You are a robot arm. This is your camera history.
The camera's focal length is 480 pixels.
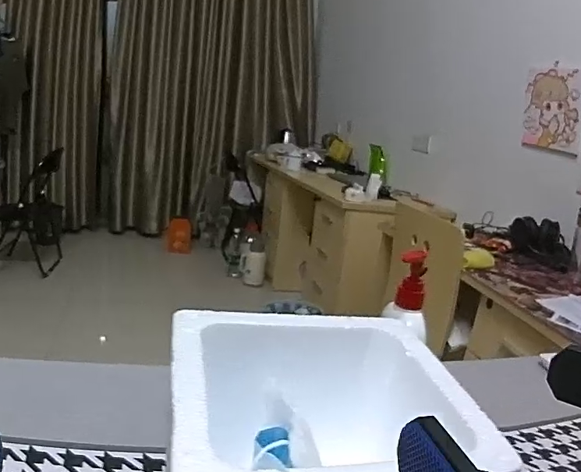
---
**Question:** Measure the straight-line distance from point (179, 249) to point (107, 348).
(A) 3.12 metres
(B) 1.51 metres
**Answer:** (B)

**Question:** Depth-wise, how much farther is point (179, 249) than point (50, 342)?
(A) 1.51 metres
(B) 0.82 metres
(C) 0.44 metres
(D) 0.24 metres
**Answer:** (A)

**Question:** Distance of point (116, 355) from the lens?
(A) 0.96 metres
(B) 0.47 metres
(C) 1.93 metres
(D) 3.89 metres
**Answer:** (C)

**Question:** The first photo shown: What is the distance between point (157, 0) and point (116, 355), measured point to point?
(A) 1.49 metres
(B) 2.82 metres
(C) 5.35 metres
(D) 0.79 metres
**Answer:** (B)

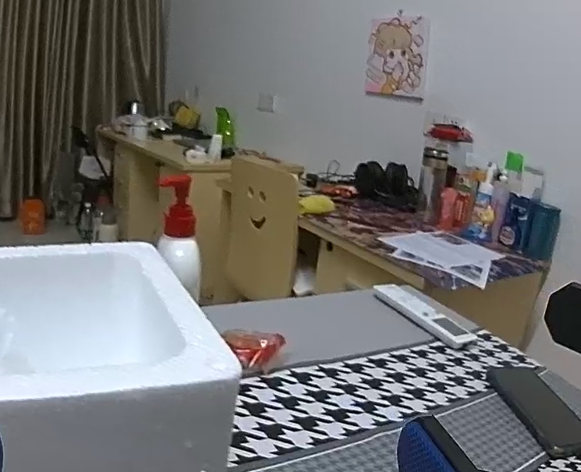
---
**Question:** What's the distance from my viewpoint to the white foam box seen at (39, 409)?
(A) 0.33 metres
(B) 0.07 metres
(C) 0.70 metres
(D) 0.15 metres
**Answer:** (D)

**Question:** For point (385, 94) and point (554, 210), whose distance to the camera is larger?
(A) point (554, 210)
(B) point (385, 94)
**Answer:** (B)

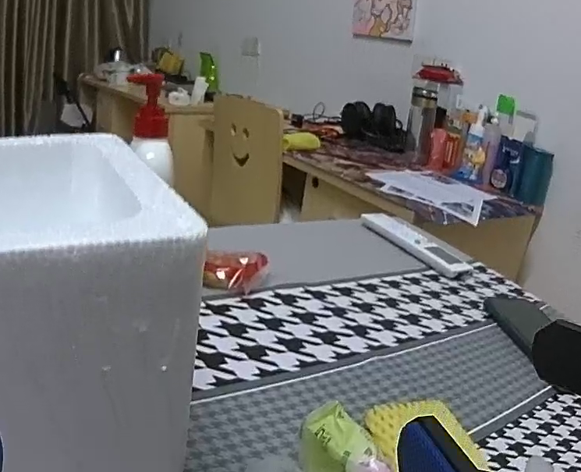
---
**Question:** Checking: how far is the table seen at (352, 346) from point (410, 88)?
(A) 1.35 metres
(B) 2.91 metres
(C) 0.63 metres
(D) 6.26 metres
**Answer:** (A)

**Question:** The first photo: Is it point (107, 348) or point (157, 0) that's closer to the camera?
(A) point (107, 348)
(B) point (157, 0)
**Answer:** (A)

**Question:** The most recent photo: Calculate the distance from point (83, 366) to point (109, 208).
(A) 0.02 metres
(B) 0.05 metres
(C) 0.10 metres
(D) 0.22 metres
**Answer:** (C)

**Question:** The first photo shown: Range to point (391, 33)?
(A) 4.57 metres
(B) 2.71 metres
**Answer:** (B)

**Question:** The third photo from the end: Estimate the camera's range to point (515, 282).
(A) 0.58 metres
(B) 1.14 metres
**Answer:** (B)

